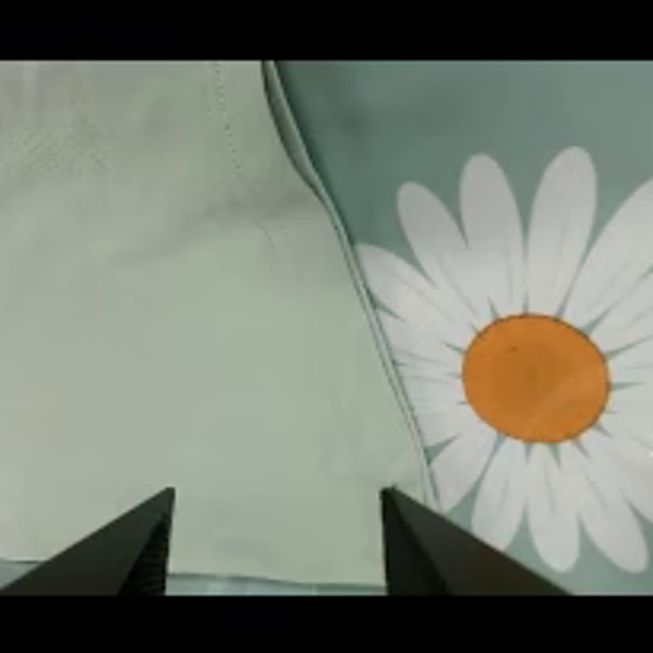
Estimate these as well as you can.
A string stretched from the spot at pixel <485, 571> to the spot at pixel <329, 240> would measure 105 mm.
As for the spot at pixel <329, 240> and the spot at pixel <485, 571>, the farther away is the spot at pixel <329, 240>.
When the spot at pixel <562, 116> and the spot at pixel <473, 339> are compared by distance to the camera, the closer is the spot at pixel <562, 116>.
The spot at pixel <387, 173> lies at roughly 197 mm from the camera.
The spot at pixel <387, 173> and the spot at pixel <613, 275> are 62 mm apart.
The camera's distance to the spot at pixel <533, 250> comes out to 189 mm.
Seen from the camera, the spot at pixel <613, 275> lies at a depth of 184 mm.
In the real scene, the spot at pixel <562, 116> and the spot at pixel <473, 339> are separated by 61 mm, point to point.
